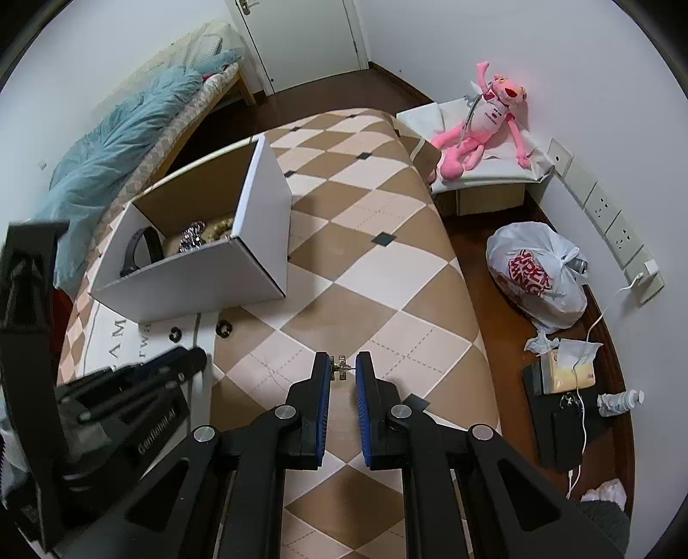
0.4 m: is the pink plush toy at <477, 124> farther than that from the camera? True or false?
True.

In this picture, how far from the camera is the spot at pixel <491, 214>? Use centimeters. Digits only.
70.4

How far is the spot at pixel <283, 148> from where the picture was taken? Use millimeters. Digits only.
304

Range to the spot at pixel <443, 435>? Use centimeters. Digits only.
6.8

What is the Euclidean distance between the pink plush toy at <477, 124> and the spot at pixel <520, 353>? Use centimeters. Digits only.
61.3

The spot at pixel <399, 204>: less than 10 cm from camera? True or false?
False.

